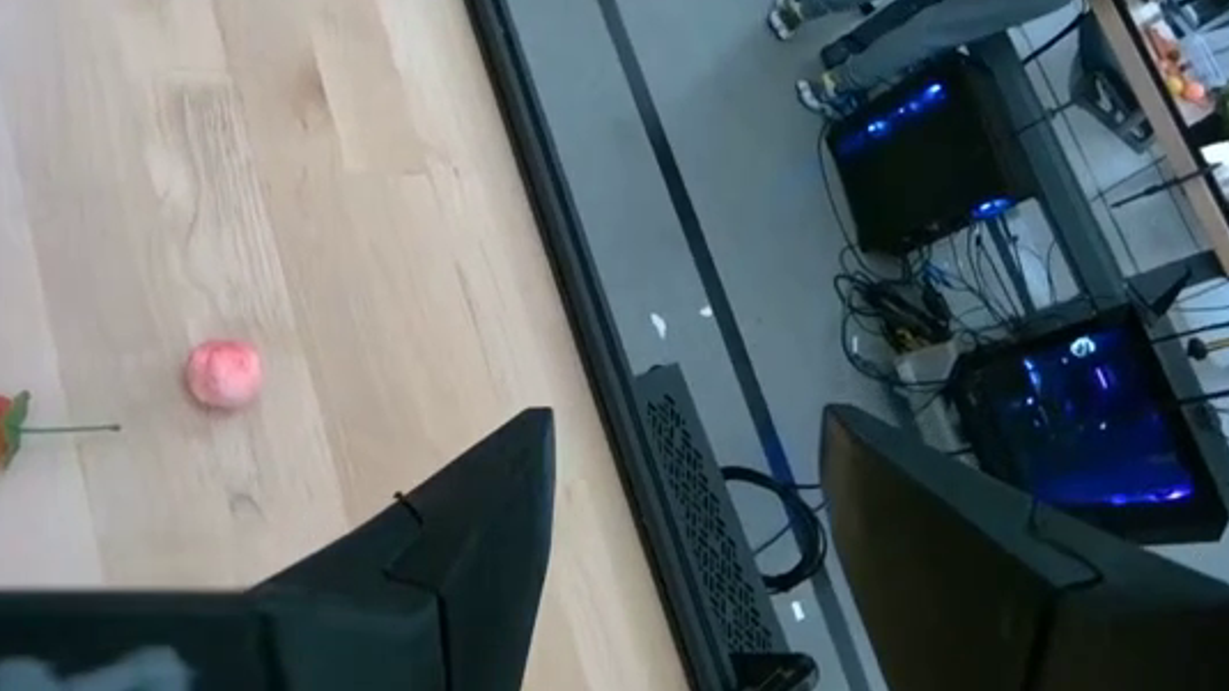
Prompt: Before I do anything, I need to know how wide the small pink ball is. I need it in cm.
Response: 2.9 centimetres

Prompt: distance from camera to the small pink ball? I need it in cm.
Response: 30.8 centimetres

